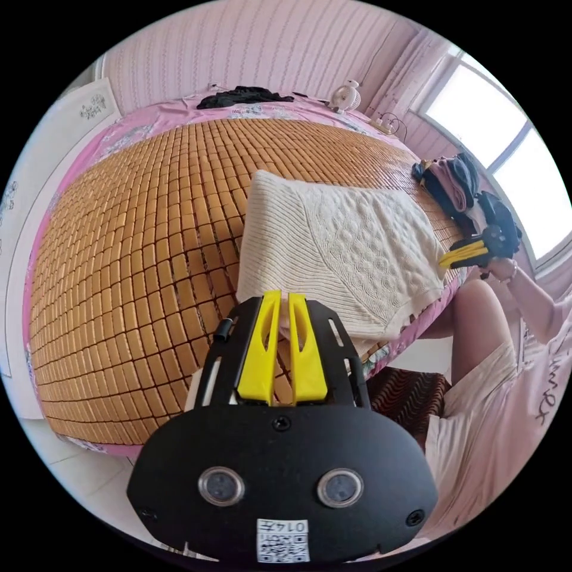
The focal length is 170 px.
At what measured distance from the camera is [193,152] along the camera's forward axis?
356 millimetres

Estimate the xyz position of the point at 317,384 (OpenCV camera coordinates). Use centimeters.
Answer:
(1.3, 3.9, 6.4)

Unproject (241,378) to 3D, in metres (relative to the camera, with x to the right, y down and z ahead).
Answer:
(-0.020, 0.037, 0.065)

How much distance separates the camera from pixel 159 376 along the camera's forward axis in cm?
19.2

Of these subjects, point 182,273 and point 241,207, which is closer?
point 182,273

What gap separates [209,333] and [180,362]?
6.4cm

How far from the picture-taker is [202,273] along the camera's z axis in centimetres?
25.3

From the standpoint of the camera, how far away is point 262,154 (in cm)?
39.7

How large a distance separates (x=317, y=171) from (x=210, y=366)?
1.767 feet

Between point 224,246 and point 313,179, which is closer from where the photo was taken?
point 224,246

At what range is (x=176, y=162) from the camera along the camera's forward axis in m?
0.33

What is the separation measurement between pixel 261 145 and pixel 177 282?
0.50m

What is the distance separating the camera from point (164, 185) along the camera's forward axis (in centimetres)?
29.8

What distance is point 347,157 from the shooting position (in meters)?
0.52

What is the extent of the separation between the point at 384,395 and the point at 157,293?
2.130 ft

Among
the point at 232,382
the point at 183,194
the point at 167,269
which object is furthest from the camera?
the point at 183,194

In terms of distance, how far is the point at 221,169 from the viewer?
34.4 cm
